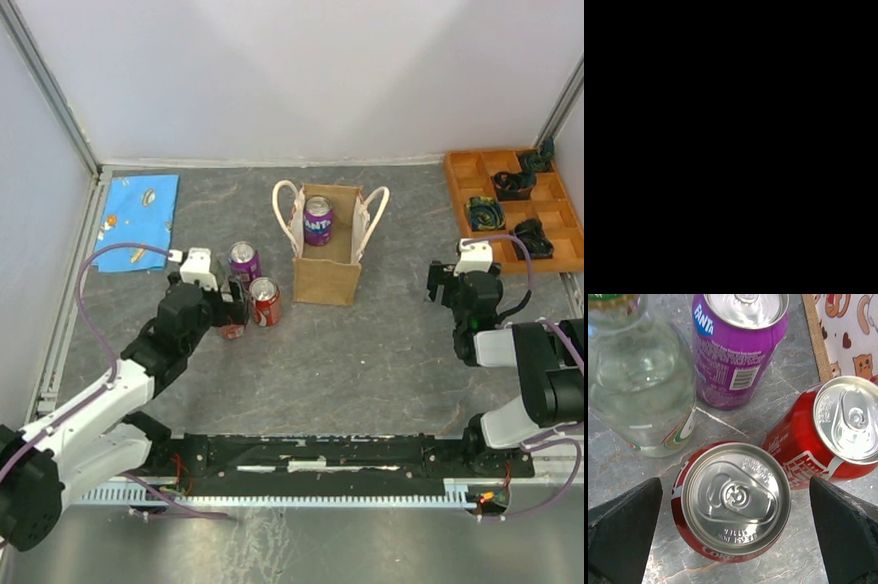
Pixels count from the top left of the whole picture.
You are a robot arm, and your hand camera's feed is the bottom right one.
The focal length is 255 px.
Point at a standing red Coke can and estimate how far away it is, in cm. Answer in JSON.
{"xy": [734, 502], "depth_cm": 12.3}
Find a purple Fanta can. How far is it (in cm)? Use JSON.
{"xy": [738, 346], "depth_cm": 15.7}
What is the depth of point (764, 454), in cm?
13.0
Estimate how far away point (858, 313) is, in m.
0.22
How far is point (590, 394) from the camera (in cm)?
12.2
